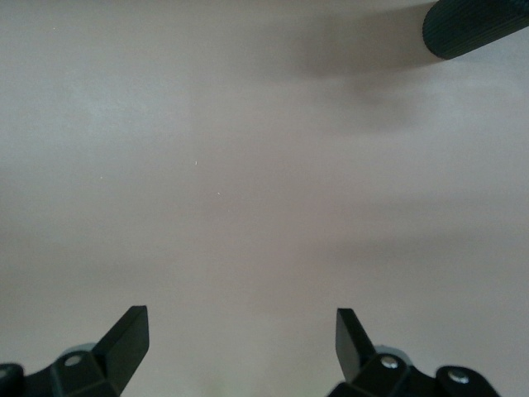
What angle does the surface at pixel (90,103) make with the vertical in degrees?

about 90°

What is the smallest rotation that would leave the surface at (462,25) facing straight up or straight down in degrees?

about 85°

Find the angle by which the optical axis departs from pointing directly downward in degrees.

about 10°

